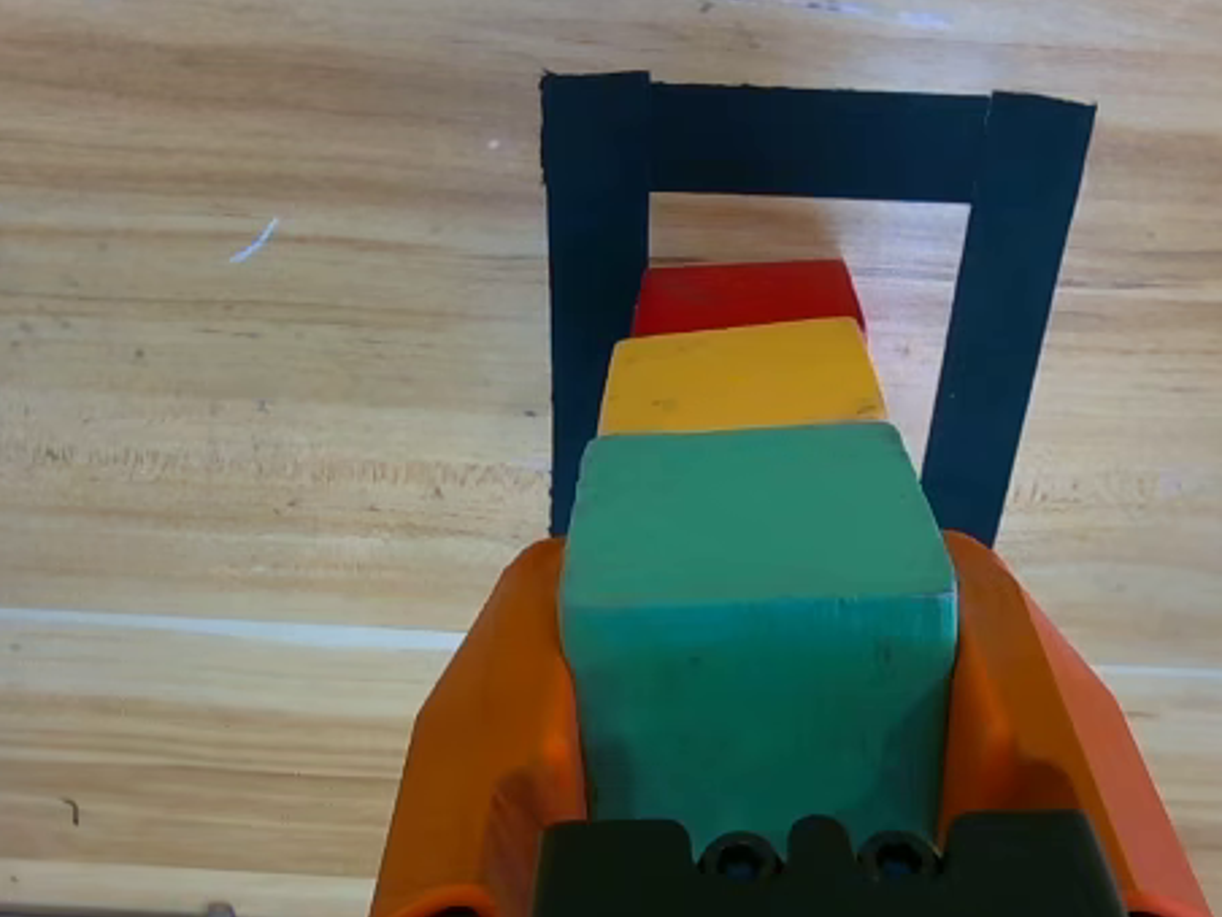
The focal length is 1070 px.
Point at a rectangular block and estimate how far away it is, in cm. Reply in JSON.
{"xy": [796, 371], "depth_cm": 15.4}
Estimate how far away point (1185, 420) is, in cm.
22.7
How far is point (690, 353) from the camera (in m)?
0.162
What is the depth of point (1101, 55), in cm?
19.1
